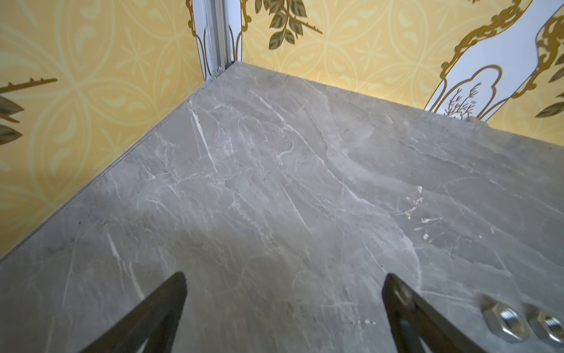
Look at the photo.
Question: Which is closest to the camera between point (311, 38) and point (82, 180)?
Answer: Comparing point (311, 38) and point (82, 180), the smaller distance from the camera belongs to point (82, 180).

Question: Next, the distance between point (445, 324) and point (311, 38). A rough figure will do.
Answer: The direct distance between point (445, 324) and point (311, 38) works out to 18 in.

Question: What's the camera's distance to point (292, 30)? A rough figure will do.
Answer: The distance between the lens and point (292, 30) is 16 in.

